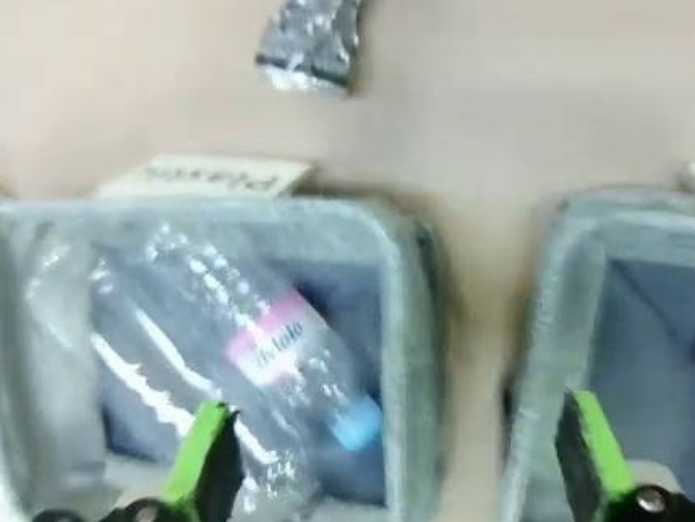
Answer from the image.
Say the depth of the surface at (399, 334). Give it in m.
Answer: ~0.254 meters
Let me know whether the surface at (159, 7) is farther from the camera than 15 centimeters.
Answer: Yes
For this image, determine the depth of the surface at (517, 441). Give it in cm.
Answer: ~25.9 centimeters
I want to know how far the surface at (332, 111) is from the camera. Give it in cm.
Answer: ~34.7 centimeters
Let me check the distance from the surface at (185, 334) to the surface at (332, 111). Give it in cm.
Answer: ~18.2 centimeters
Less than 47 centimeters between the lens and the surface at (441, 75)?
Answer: Yes
